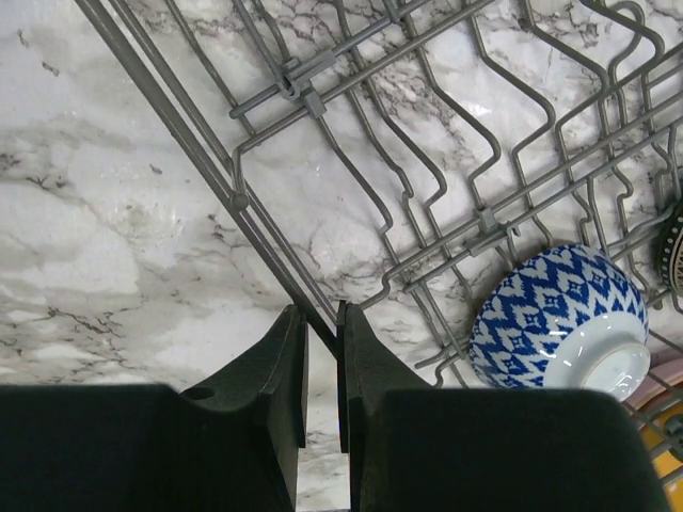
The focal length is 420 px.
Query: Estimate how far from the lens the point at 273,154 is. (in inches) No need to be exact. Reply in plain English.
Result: Relative to the camera, the point at 273,154 sits at a depth of 8 inches.
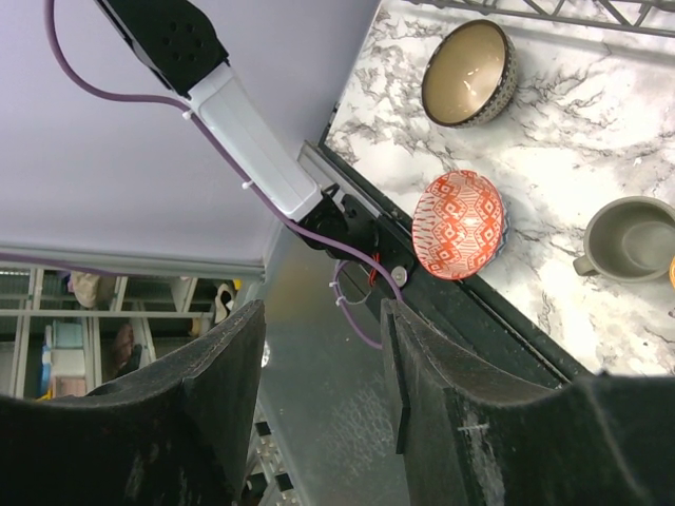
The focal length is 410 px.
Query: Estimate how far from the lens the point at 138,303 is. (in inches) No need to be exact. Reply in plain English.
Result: Relative to the camera, the point at 138,303 sits at a depth of 104 inches.
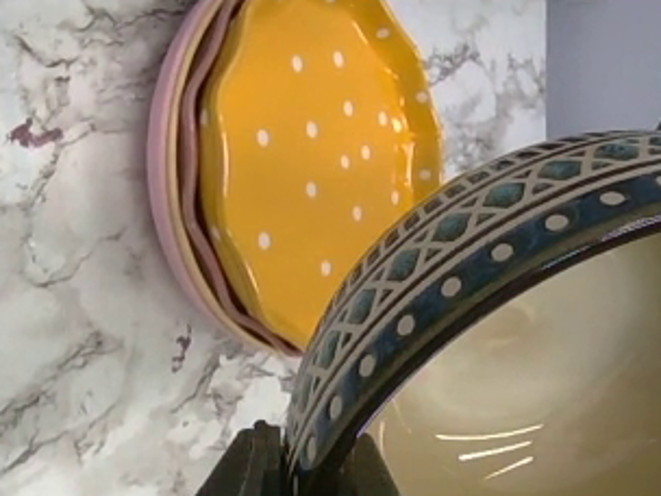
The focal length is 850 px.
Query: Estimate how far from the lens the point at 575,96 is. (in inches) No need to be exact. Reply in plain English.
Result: Relative to the camera, the point at 575,96 sits at a depth of 34 inches.
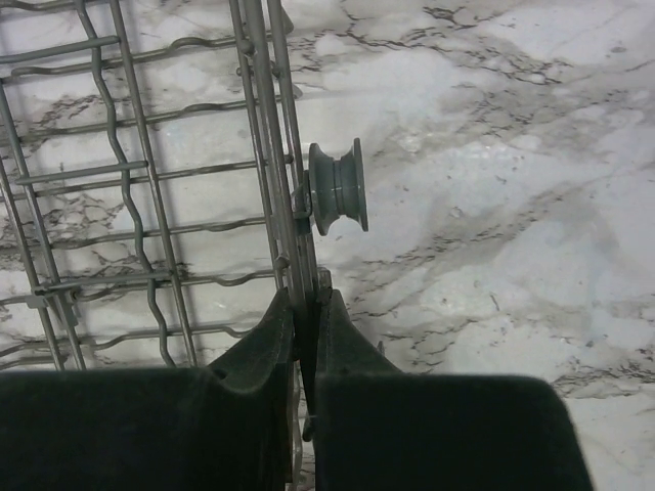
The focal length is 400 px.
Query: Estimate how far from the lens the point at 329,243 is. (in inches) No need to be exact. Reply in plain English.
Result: Relative to the camera, the point at 329,243 sits at a depth of 8 inches.
